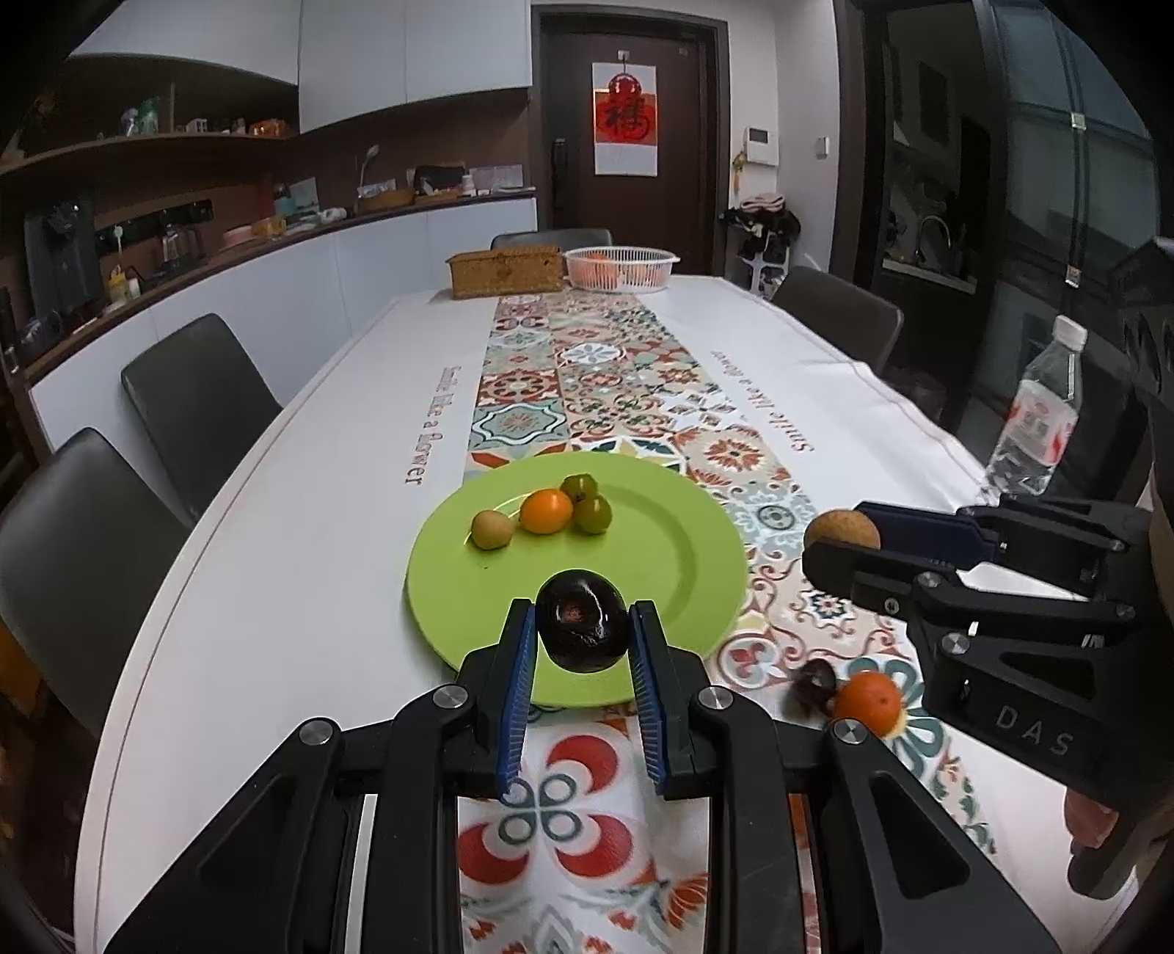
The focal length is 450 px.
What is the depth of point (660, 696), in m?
0.080
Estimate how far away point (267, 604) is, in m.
0.270
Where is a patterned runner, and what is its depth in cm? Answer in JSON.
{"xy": [588, 368], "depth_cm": 56.6}
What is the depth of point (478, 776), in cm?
6.4
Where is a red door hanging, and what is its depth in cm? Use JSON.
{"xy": [624, 118], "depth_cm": 167.7}
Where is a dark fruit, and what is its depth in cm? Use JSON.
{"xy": [582, 621], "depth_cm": 10.7}
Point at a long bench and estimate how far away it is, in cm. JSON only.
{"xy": [323, 470], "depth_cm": 40.5}
